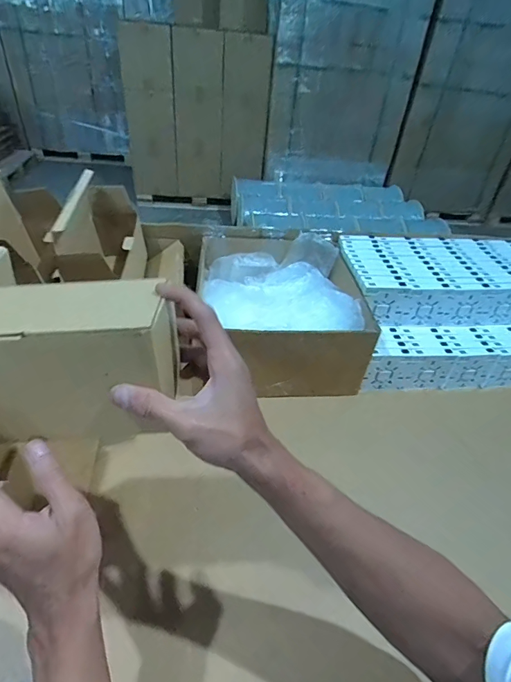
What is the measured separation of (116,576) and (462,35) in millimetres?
2893

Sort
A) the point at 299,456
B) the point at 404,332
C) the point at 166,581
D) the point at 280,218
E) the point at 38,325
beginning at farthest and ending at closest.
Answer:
the point at 280,218 → the point at 404,332 → the point at 299,456 → the point at 166,581 → the point at 38,325

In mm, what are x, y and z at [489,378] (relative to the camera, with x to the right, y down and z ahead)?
(462, 75, 780)

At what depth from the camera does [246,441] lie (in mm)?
297

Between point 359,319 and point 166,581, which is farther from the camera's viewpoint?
point 359,319

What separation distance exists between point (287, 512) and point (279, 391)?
1.296 feet

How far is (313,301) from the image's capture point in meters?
0.751

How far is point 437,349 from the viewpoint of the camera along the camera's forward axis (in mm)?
734

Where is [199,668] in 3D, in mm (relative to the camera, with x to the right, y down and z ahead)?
(-57, 334, 403)

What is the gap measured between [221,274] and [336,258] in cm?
24.8

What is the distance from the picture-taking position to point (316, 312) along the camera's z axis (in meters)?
0.718

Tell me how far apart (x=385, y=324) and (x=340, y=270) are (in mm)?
147

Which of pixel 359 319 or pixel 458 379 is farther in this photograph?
pixel 458 379

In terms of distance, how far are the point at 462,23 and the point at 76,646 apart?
9.770ft

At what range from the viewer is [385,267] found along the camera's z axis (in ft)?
2.566

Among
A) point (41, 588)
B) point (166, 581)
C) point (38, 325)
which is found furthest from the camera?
point (166, 581)

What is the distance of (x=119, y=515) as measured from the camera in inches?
20.50

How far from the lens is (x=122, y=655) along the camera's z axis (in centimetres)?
40.4

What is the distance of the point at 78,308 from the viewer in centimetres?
35.6

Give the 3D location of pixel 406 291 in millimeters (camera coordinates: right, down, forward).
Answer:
(279, -91, 728)

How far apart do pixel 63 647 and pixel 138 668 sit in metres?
0.174

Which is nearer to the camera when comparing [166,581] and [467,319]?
[166,581]

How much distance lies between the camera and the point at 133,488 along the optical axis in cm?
54.8
